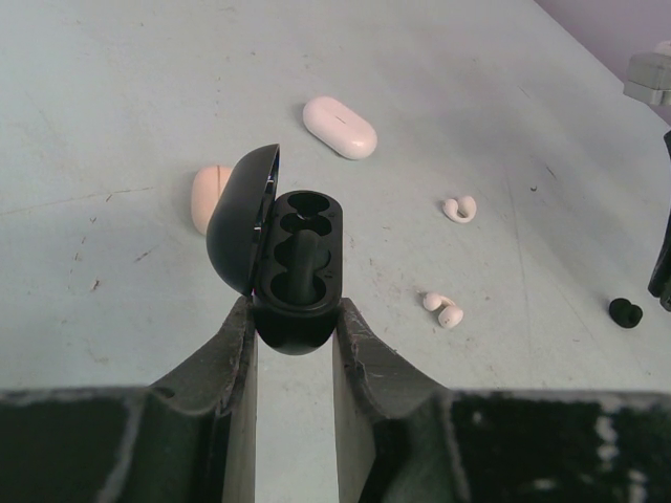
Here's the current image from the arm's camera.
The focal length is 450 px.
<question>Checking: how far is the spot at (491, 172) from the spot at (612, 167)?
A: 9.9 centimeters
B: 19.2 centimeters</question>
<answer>B: 19.2 centimeters</answer>
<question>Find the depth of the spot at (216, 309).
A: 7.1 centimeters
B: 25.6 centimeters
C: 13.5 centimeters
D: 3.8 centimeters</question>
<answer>B: 25.6 centimeters</answer>
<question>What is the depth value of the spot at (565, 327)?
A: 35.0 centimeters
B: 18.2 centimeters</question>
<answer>A: 35.0 centimeters</answer>
